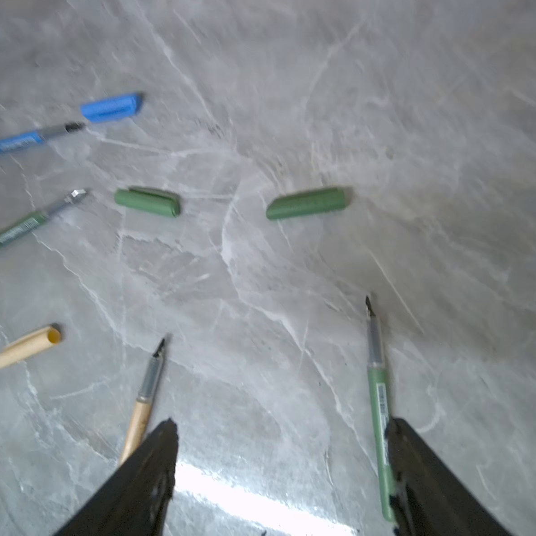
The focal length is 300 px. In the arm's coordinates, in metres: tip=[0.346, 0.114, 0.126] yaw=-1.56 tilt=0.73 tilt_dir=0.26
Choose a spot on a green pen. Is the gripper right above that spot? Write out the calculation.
Green pen: pixel (34, 219)
Spot straight below the gripper: (315, 387)
Gap right in the picture ≈ -0.252 m
Gap up in the picture ≈ 0.127 m
Picture right, in the arm's axes = (cos(yaw), sin(yaw)) = (cos(-1.56), sin(-1.56)) = (0.011, -1.000)
Picture up, in the arm's axes = (-sin(yaw), cos(yaw)) = (1.000, 0.011)
Move = gap right * picture right + gap up * picture up = -0.252 * (0.011, -1.000) + 0.127 * (1.000, 0.011) = (0.124, 0.253) m
Target = tip + move = (0.346, 0.114) + (0.124, 0.253) = (0.470, 0.367) m
Length of the move = sqrt(0.124^2 + 0.253^2) = 0.282 m
Lined up (within 0.02 m)? 0.282 >= 0.02, so no
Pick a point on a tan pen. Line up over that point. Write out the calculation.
Tan pen: pixel (155, 365)
Spot straight below the gripper: (315, 387)
Gap right in the picture ≈ -0.119 m
Gap up in the picture ≈ 0.010 m
Picture right, in the arm's axes = (cos(yaw), sin(yaw)) = (cos(-1.56), sin(-1.56)) = (0.011, -1.000)
Picture up, in the arm's axes = (-sin(yaw), cos(yaw)) = (1.000, 0.011)
Move = gap right * picture right + gap up * picture up = -0.119 * (0.011, -1.000) + 0.010 * (1.000, 0.011) = (0.009, 0.119) m
Target = tip + move = (0.346, 0.114) + (0.009, 0.119) = (0.355, 0.233) m
Length of the move = sqrt(0.009^2 + 0.119^2) = 0.119 m
Lined up before moving (within 0.02 m)? 0.119 >= 0.02, so no
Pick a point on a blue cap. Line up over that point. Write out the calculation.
Blue cap: pixel (122, 106)
Spot straight below the gripper: (315, 387)
Gap right in the picture ≈ -0.172 m
Gap up in the picture ≈ 0.222 m
Picture right, in the arm's axes = (cos(yaw), sin(yaw)) = (cos(-1.56), sin(-1.56)) = (0.011, -1.000)
Picture up, in the arm's axes = (-sin(yaw), cos(yaw)) = (1.000, 0.011)
Move = gap right * picture right + gap up * picture up = -0.172 * (0.011, -1.000) + 0.222 * (1.000, 0.011) = (0.220, 0.174) m
Target = tip + move = (0.346, 0.114) + (0.220, 0.174) = (0.566, 0.288) m
Length of the move = sqrt(0.220^2 + 0.174^2) = 0.280 m
Lined up before moving (within 0.02 m)? 0.280 >= 0.02, so no
